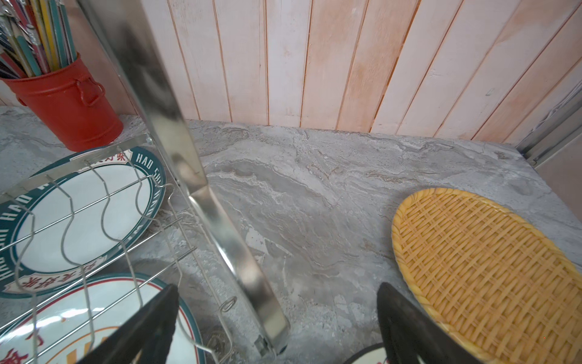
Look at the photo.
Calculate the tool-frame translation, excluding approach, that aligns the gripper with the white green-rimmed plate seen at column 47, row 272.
left: 24.7 centimetres, down: 9.7 centimetres

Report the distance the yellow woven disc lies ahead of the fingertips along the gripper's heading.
roughly 8.2 centimetres

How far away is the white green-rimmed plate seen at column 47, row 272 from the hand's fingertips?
roughly 28.2 centimetres

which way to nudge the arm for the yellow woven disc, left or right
right

